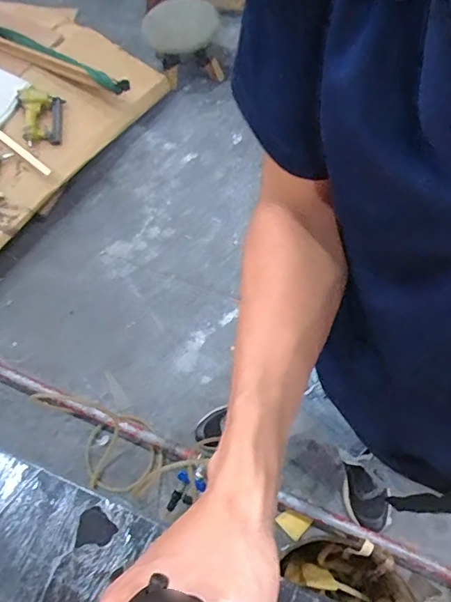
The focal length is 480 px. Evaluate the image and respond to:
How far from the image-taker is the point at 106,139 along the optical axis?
1.64m

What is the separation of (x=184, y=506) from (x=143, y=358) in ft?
1.45

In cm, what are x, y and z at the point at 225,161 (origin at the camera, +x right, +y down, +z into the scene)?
(0.1, -48.9, 168.8)

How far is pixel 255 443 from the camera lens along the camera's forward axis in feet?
0.89

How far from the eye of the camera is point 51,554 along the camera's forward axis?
56.6cm

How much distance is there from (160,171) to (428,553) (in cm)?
138.3

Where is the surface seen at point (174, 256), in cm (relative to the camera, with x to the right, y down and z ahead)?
(-16.7, -14.4, 156.7)

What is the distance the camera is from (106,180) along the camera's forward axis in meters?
1.64

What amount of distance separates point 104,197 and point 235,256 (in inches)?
19.54

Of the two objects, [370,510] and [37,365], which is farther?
[37,365]

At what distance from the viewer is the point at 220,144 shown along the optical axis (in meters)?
1.71

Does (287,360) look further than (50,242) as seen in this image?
No

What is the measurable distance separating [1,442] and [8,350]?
29.0 cm

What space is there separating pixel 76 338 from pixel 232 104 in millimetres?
990

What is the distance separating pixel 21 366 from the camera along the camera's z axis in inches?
56.23

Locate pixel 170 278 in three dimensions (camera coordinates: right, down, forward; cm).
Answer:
(-17.8, -7.3, 154.2)

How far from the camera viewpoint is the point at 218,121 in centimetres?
172.8

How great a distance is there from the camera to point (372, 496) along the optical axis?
1165mm

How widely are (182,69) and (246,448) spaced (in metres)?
1.73

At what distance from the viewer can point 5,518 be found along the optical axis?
0.59 m

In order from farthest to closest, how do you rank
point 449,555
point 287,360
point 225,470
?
point 449,555
point 287,360
point 225,470

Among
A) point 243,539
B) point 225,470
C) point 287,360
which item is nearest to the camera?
point 243,539

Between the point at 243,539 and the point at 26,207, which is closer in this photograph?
the point at 243,539
